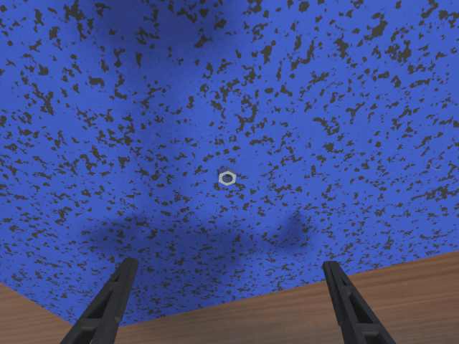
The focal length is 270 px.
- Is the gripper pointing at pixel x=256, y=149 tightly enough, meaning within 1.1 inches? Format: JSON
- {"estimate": false}
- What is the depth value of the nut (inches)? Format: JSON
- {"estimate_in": 6.4}
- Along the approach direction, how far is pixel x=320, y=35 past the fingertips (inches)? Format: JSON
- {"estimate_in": 2.0}
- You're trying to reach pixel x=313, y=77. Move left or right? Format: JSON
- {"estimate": "right"}
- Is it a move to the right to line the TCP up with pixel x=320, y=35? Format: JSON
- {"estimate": true}
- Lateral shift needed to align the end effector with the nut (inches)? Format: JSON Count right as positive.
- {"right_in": -0.1}
